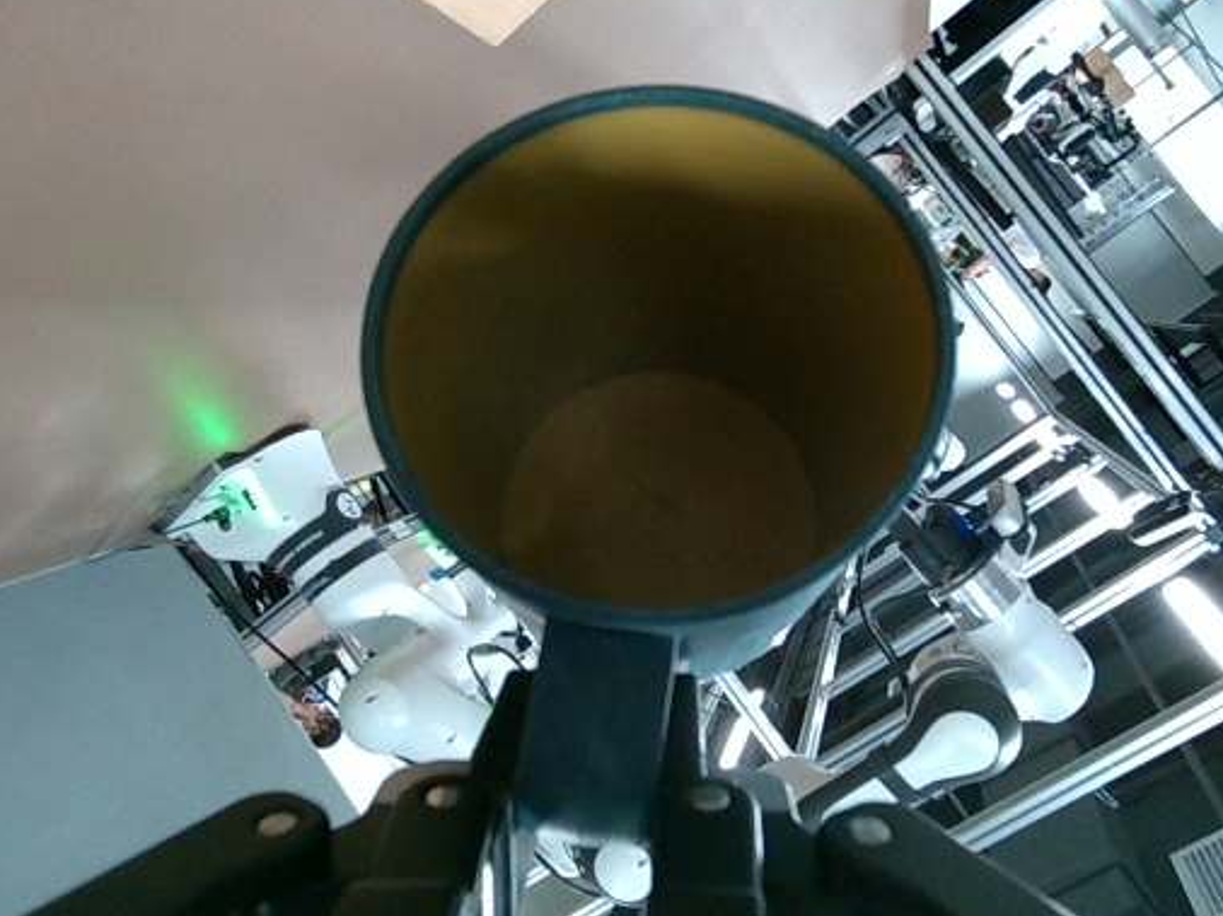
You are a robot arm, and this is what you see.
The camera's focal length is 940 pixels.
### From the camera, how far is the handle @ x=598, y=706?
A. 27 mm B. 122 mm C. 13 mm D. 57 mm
B

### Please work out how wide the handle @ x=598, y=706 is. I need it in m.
0.019 m.

